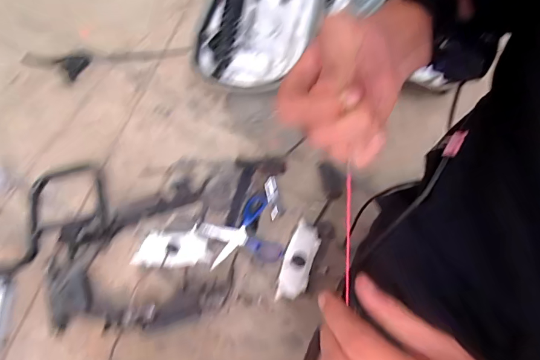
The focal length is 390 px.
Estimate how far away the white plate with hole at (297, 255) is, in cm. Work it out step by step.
Endpoints: (303, 219), (277, 300)
Physical size: about 16.3 cm
Size in pixels = sqrt((303 - 277)^2 + (300 - 219)^2) = 85 px
Distance from the camera = focal length * physical size / size in pixels = 390 * 16.3 / 85 = 74.8 cm
